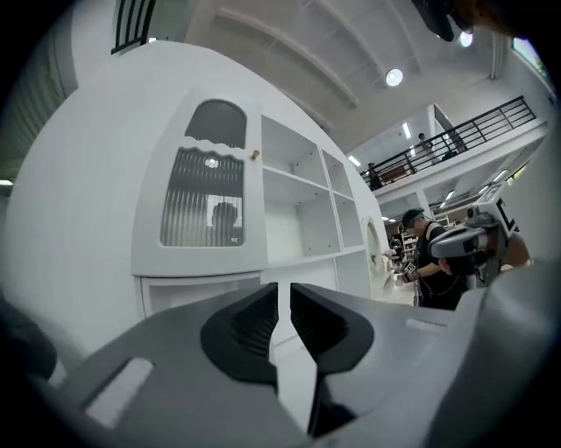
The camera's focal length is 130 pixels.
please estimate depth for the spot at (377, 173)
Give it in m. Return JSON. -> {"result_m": 3.637}
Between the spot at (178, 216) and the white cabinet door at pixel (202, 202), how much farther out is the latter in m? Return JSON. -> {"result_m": 0.036}
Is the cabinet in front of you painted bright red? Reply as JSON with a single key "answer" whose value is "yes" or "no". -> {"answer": "no"}
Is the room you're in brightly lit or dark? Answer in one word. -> Bright
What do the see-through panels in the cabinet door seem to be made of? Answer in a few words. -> Ribbed glass or clear plastic
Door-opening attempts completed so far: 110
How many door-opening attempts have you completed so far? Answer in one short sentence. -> I have completed 110 door-opening attempts so far.
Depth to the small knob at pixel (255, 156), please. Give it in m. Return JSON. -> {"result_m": 0.362}
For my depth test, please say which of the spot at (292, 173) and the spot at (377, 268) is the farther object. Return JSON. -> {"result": "spot at (377, 268)"}
